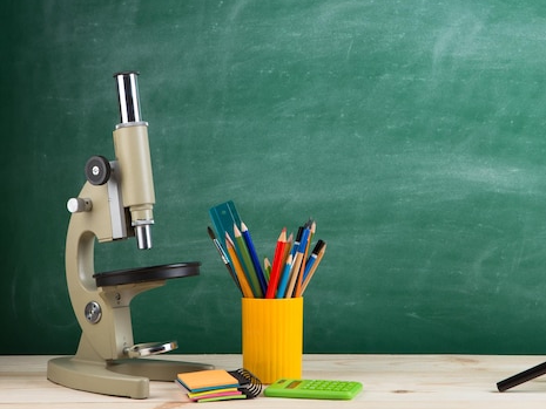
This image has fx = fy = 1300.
> Judging true size rather than image size, which is larger, the microscope @ 115,290 or the spiral notebook @ 220,384?
The microscope.
> How broad is the yellow pencil cup @ 273,338?
0.07 metres.
> How long is the green calculator @ 314,389 in actual size?
0.11 metres.
